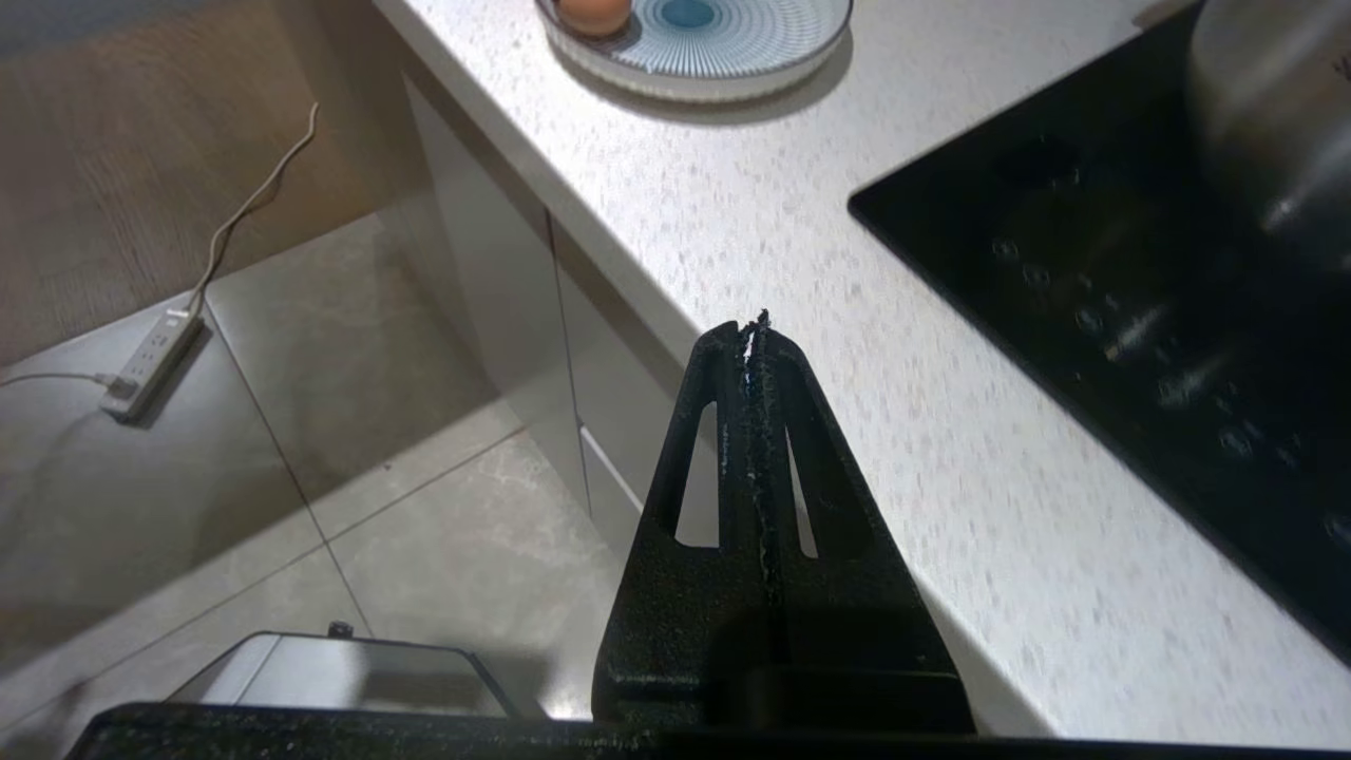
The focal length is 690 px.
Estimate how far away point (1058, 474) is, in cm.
26.5
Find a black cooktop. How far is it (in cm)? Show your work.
Location: (1058, 220)
Opposite edges: (1019, 105), (1311, 629)
Span in the image = sqrt((1311 - 1019)^2 + (629 - 105)^2) = 600 px
Physical span ≈ 27.5 cm
Distance = focal length * physical span / span in the image = 690 * 27.5 / 600 = 31.6 cm
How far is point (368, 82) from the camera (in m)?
0.699
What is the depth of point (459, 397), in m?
1.198
